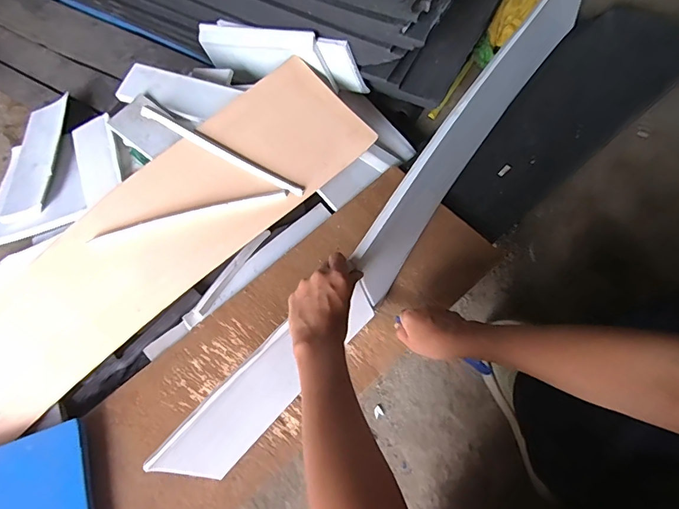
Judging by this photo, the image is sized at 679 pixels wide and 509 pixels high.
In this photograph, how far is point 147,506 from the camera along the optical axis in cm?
54.5

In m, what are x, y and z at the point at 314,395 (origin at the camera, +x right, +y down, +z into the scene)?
(-0.019, 0.106, 0.338)

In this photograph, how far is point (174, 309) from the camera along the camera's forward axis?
0.652 m

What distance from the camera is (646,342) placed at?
1.035 ft

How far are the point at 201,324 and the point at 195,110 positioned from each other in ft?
1.128

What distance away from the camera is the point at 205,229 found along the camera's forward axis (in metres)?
0.631

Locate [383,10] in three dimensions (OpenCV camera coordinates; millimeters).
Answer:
(58, -323, 600)

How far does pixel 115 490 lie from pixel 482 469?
470 millimetres

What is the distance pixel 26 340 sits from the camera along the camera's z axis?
24.96 inches

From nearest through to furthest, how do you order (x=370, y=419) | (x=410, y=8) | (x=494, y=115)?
(x=410, y=8) → (x=370, y=419) → (x=494, y=115)

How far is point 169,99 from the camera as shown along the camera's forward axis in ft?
2.407

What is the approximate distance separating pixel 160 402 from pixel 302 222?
32.9cm

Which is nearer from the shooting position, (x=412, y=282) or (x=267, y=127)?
(x=412, y=282)

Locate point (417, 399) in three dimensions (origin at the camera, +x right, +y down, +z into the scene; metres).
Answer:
(0.111, 0.207, 0.647)

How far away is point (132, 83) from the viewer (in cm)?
74.2

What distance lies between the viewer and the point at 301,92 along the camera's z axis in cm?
72.6

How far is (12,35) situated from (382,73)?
2.909ft

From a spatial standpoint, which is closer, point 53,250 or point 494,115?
point 53,250

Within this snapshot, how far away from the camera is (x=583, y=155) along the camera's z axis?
775 millimetres

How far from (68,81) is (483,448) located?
3.404 feet

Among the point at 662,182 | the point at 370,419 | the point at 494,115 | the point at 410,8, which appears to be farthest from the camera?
the point at 662,182

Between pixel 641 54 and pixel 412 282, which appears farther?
pixel 641 54

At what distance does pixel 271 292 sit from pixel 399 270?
0.606 ft
